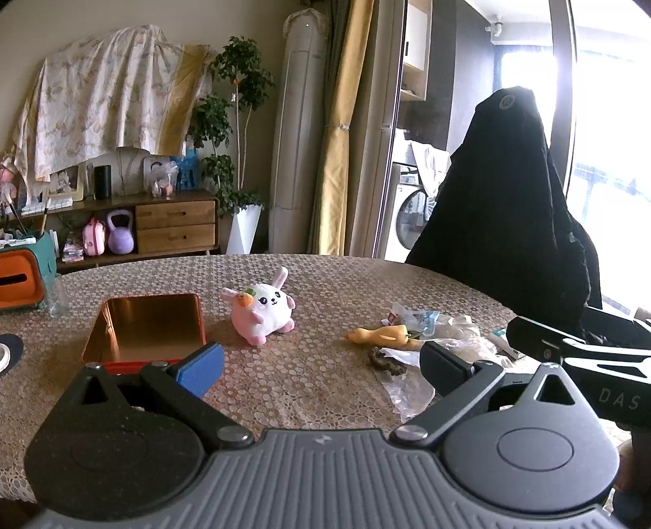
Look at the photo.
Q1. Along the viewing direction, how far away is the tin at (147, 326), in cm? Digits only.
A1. 47.9

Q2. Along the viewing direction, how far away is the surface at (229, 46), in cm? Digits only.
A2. 141.2

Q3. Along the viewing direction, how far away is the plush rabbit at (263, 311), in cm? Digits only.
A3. 47.7

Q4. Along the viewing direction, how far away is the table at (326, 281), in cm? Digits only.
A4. 77.3

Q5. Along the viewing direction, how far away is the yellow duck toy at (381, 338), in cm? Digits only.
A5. 50.9

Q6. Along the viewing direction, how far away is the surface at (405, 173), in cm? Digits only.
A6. 199.8

